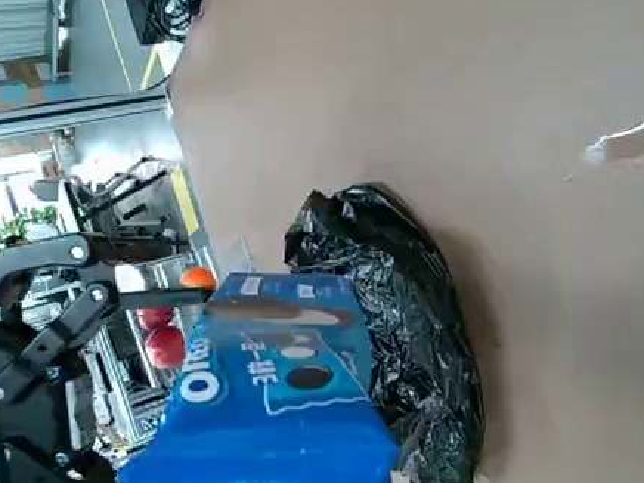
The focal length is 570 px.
deeper object, the spot at pixel (489, 319) vs the spot at pixel (346, 293)	the spot at pixel (489, 319)
measured distance the spot at pixel (172, 5) to the spot at pixel (402, 434)	85.0 centimetres
the spot at pixel (313, 3) distance from lens	72.0 centimetres
the spot at pixel (402, 434) observed depth	69.4 centimetres
the spot at pixel (172, 5) distance from viewpoint	106.7 centimetres
the spot at pixel (210, 74) distance from viewpoint	106.7 centimetres
distance the spot at pixel (253, 271) to the spot at pixel (313, 3)	55.6 centimetres
